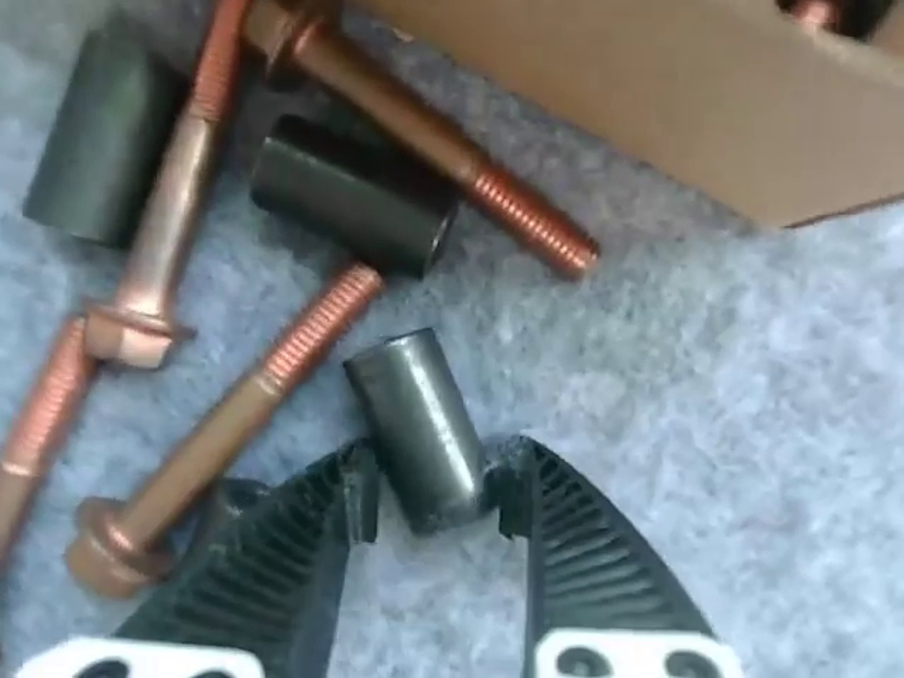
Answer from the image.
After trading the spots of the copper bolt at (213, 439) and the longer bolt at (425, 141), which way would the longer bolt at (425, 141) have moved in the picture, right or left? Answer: Left
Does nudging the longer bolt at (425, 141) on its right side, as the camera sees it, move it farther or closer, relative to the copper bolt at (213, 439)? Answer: Closer
